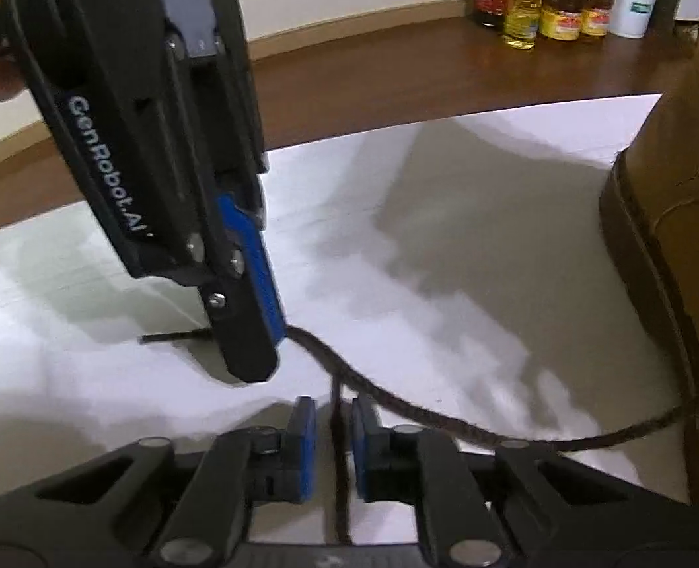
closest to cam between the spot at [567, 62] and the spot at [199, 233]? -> The spot at [199, 233].
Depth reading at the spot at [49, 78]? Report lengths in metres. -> ~0.08 m.
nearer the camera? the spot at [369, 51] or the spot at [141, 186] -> The spot at [141, 186].
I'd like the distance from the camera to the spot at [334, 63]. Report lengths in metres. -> ~1.55 m.
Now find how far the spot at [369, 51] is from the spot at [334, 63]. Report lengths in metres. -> ~0.14 m.
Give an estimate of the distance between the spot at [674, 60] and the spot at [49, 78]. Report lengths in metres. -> ~2.22 m.
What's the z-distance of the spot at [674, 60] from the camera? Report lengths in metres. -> ~1.56 m.
